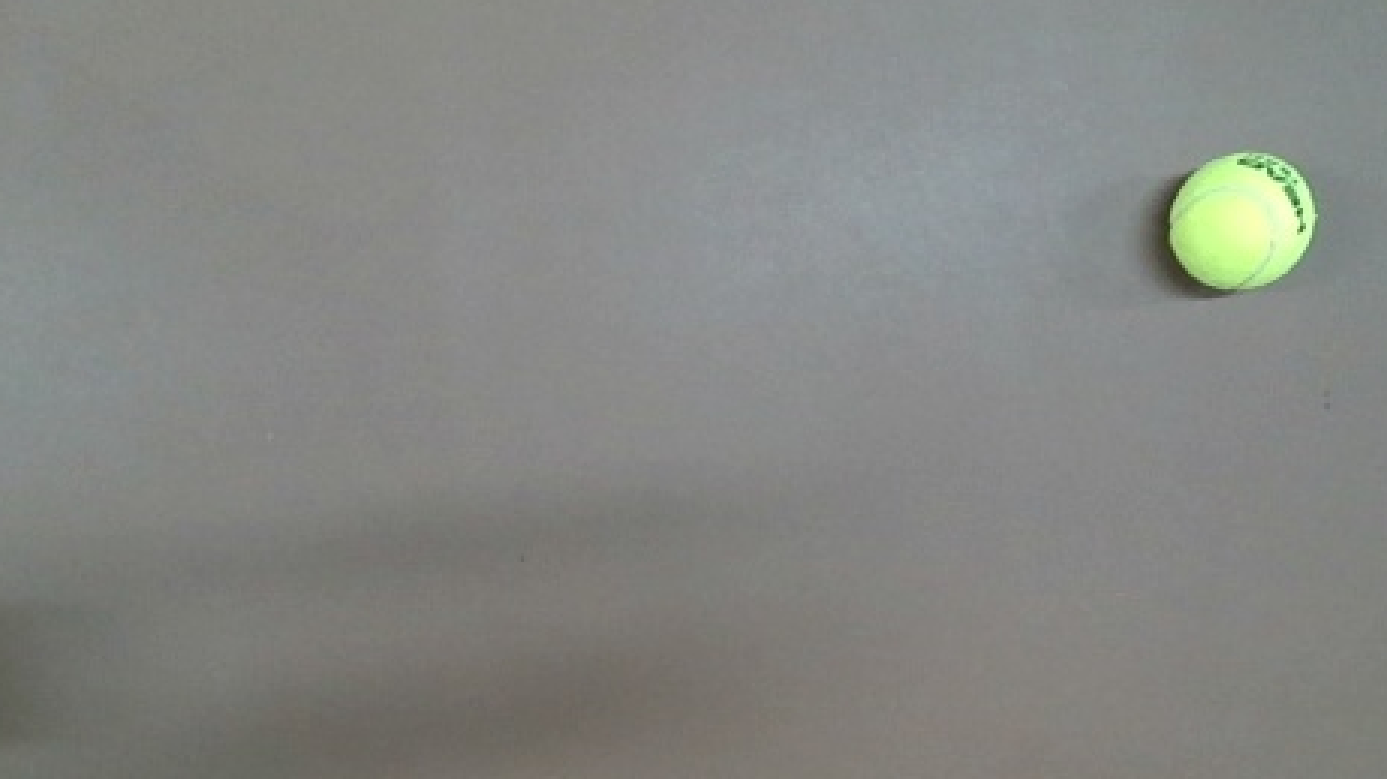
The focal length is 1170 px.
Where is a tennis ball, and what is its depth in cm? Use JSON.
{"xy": [1244, 206], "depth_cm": 56.4}
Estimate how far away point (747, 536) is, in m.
0.65
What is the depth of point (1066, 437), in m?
0.64
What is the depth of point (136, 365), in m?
0.64
